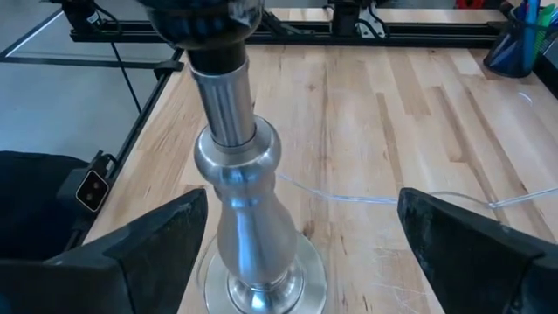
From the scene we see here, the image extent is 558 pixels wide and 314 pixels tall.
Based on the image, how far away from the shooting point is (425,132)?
0.459m

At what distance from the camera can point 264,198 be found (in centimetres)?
17.8

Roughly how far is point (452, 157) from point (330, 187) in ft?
0.644

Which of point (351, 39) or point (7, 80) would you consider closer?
point (351, 39)

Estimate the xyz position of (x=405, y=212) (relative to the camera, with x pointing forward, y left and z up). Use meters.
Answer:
(0.105, -0.047, -0.021)

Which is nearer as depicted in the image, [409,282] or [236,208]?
[236,208]

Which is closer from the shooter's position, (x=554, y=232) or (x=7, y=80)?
(x=554, y=232)

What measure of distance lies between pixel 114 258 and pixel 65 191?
37.4 cm

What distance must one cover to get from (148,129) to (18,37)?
2861 millimetres

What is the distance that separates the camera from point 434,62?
57.8 centimetres

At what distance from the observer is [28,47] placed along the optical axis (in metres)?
2.263

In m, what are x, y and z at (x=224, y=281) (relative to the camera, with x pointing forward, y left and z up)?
(0.325, 0.063, -0.143)

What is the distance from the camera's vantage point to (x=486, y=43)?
1.958ft

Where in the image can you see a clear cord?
[393, 199]

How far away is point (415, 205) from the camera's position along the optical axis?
98 mm

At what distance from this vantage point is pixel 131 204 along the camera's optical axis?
397 mm

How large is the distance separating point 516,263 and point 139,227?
0.290ft

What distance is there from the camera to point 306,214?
0.376 meters
